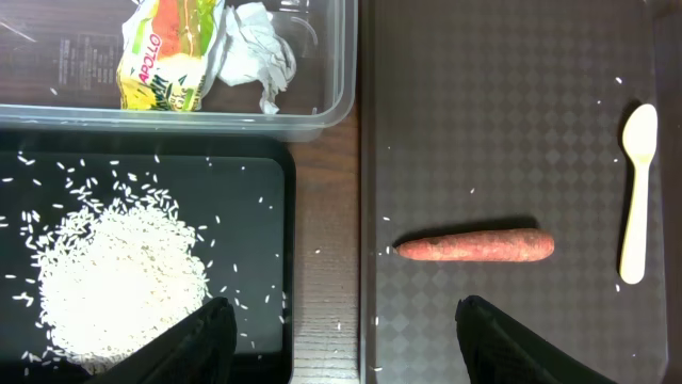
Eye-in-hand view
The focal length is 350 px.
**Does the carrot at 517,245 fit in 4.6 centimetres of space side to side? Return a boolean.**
true

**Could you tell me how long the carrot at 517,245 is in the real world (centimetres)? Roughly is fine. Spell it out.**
twelve centimetres

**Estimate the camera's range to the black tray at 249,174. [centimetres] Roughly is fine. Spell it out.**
twenty-eight centimetres

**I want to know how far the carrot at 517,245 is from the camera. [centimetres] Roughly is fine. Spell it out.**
twenty-seven centimetres

